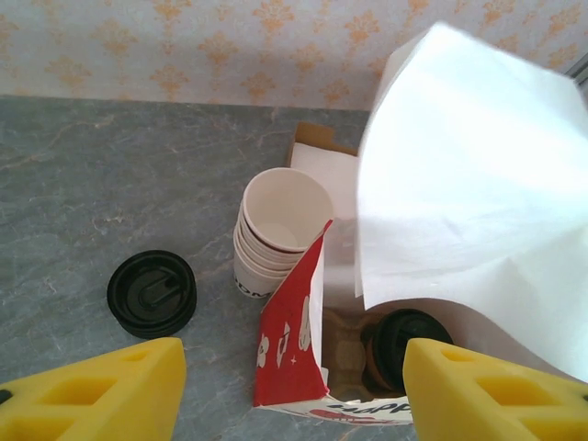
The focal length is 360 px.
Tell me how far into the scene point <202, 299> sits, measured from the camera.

Relative to the camera, point <202, 299> sits at a depth of 448 millimeters.

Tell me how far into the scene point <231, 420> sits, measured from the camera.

Relative to the camera, point <231, 420> sits at a depth of 391 millimeters.

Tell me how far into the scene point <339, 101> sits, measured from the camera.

Relative to the camera, point <339, 101> sits at a depth of 679 millimeters.

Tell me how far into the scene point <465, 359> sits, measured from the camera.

Relative to the camera, point <465, 359> sits at a depth of 78 millimeters.

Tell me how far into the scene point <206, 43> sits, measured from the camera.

Relative to the camera, point <206, 43> sits at a depth of 528 millimeters.

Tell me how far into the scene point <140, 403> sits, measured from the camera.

Relative to the camera, point <140, 403> sits at a depth of 69 millimeters.

